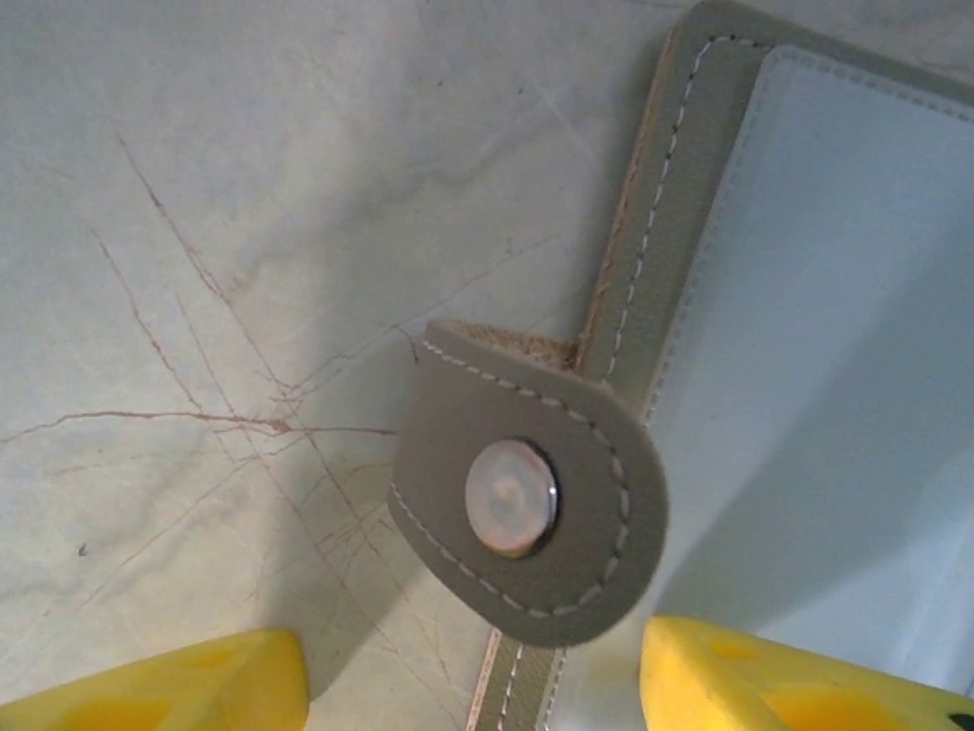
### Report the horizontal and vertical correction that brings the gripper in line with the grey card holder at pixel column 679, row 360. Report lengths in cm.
right: 3 / up: 4

